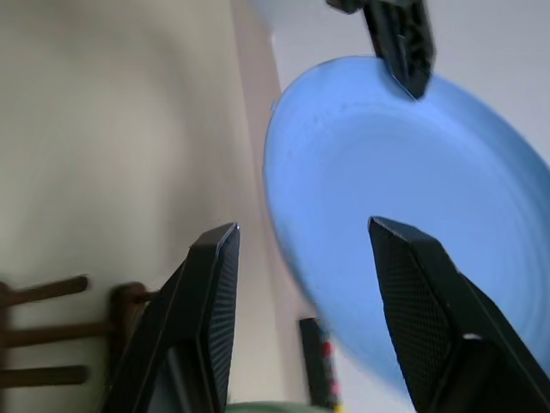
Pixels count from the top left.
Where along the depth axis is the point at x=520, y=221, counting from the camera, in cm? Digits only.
20.3
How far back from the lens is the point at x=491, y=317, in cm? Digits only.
6.2
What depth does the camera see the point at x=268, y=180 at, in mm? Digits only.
146
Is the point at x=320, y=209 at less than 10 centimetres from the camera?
no
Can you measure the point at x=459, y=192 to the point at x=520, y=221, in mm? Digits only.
39
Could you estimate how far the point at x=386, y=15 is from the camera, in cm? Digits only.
19.8
